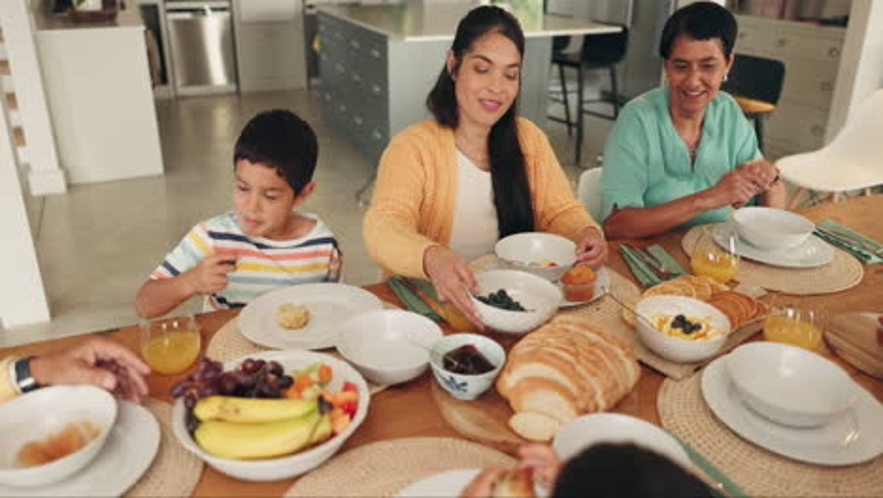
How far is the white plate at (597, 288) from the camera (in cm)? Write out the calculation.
Opposite edges: (562, 295), (609, 281)
Real size ~ 10.6 cm
Size in pixels = sqrt((609 - 562)**2 + (295 - 281)**2) = 49 px
Focal length ~ 680 px
Distance = focal length * real size / size in pixels = 680 * 10.6 / 49 = 147.1 cm
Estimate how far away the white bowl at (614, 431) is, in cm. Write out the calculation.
Opposite edges: (551, 442), (686, 450)
Real size ~ 18.6 cm
Size in pixels = sqrt((686 - 551)**2 + (450 - 442)**2) = 135 px
Distance = focal length * real size / size in pixels = 680 * 18.6 / 135 = 93.7 cm
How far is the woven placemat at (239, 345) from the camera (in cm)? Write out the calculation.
Opposite edges: (206, 348), (385, 387)
Real size ~ 32.9 cm
Size in pixels = sqrt((385 - 206)**2 + (387 - 348)**2) = 183 px
Distance = focal length * real size / size in pixels = 680 * 32.9 / 183 = 122.3 cm
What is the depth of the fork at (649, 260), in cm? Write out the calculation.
Opposite edges: (623, 245), (671, 277)
Real size ~ 13.6 cm
Size in pixels = sqrt((671 - 623)**2 + (277 - 245)**2) = 58 px
Distance = focal length * real size / size in pixels = 680 * 13.6 / 58 = 159.4 cm
